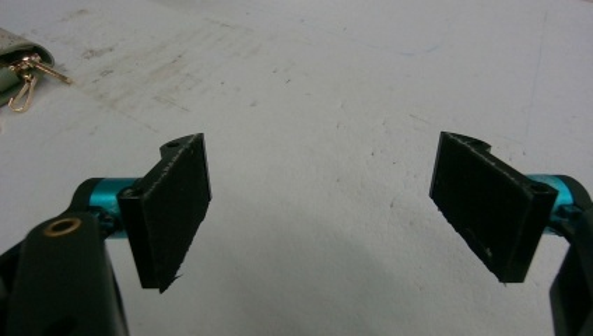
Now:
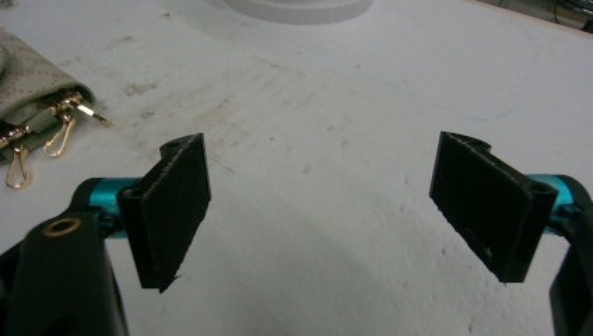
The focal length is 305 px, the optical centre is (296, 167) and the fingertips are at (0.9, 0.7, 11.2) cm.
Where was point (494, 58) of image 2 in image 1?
[427, 6]
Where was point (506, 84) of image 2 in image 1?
[436, 26]
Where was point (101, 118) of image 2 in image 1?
[62, 76]
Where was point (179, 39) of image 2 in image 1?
[133, 9]
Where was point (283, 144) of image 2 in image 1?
[233, 86]
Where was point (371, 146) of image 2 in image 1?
[313, 81]
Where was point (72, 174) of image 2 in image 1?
[38, 124]
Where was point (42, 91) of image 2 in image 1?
[1, 51]
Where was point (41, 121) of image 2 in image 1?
[3, 80]
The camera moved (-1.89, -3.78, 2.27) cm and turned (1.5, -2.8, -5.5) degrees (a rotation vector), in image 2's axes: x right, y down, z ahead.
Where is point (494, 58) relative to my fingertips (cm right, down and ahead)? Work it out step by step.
In image 1: (427, 6)
Lens distortion: small
With the camera's turn undone = (427, 6) rotated by (-1.5, 2.8, 5.5) degrees = (458, 26)
Shift in x = 458 − 494 = -36 px
Pixels from centre = 458 − 296 = 162 px
Depth = (focal length × move right − pixels from centre × move ahead) / shift = (305 × (-1.89) − 162 × 2.27) / (-36) = (-576.45 − 367.74) / (-36) = -944.19 / (-36) = 26.2 cm
Right of the camera ≈ 17.2 cm
Down from the camera ≈ -9.5 cm
Offset = (right, down, depth) − fingertips = (17.2, -9.5, 26.2) − (0.9, 0.7, 11.2) = (16.3, -10.2, 15.0) cm
Would the fingertips close on that exact spot? no
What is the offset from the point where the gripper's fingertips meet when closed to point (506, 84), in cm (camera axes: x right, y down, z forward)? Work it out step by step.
In image 1: (436, 26)
Lens distortion: small
With the camera's turn undone = (436, 26) rotated by (-1.5, 2.8, 5.5) degrees = (466, 47)
Shift in x = 466 − 506 = -40 px
Pixels from centre = 466 − 296 = 170 px
Depth = (focal length × move right − pixels from centre × move ahead) / shift = (305 × (-1.89) − 170 × 2.27) / (-40) = (-576.45 − 385.9) / (-40) = -962.35 / (-40) = 24.1 cm
Right of the camera ≈ 16.9 cm
Down from the camera ≈ -6.6 cm
Offset = (right, down, depth) − fingertips = (16.9, -6.6, 24.1) − (0.9, 0.7, 11.2) = (16.0, -7.3, 12.9) cm
Would the fingertips close on that exact spot? no
